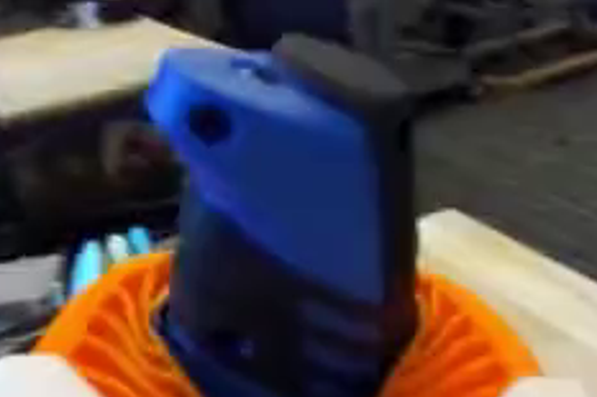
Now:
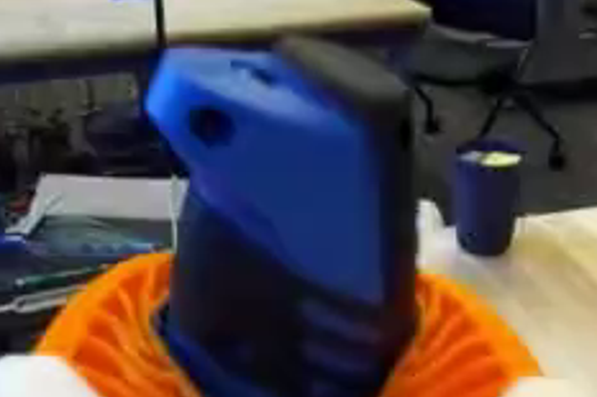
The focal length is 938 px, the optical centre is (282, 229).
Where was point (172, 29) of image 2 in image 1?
[3, 112]
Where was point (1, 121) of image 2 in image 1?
out of view
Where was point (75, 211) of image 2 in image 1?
out of view
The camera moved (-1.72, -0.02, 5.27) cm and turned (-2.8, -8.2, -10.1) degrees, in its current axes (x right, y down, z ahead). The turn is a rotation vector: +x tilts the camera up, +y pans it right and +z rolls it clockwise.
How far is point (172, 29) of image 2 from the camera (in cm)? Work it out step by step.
Same point in image 1: (3, 112)
Lens distortion: small
Without the rotation = (3, 112) rotated by (2.8, 8.2, 10.1) degrees = (170, 35)
Parallax in y = 35 − 29 = 6 px, too small to triangulate
Estimated depth ≈ 228.8 cm
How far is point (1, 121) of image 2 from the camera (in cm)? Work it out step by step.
Same point in image 1: out of view, so can't triangulate
Estimated depth ≈ 299.0 cm
